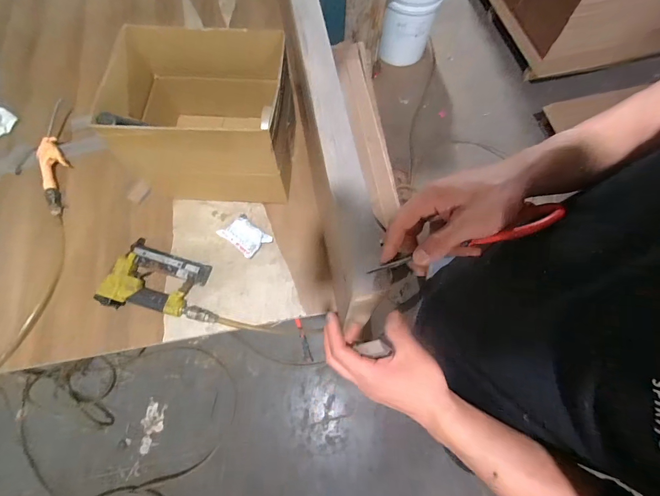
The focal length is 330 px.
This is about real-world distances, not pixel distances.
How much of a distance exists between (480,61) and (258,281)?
72.75 inches

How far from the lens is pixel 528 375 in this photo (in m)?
0.345

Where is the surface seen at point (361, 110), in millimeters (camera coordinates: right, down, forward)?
(88, -380, 921)

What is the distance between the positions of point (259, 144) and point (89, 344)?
1.680ft

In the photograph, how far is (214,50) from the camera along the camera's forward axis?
0.672 meters

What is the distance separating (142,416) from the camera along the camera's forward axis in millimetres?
1187

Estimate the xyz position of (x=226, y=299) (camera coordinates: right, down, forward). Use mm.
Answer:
(-218, 107, 702)

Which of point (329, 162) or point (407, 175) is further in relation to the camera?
point (407, 175)

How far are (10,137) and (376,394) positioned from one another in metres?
1.053

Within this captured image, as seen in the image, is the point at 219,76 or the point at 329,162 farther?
the point at 219,76

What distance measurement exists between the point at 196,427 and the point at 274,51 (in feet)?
4.087

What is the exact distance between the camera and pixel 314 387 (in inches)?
49.06

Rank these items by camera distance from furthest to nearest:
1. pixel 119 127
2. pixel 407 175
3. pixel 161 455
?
pixel 407 175 > pixel 161 455 > pixel 119 127

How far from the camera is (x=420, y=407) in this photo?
0.345 metres

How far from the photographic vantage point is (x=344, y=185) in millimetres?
388

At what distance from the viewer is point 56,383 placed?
114.1cm

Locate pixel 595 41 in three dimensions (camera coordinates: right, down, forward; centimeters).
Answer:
(131.9, -102.6, 165.7)

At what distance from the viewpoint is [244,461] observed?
49.58 inches

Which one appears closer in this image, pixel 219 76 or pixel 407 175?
pixel 219 76

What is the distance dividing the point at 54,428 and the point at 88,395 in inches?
4.87

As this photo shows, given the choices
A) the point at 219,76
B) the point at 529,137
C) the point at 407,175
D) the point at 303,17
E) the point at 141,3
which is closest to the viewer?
the point at 303,17

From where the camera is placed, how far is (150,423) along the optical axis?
46.41 inches

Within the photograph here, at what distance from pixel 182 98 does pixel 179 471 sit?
3.985 ft
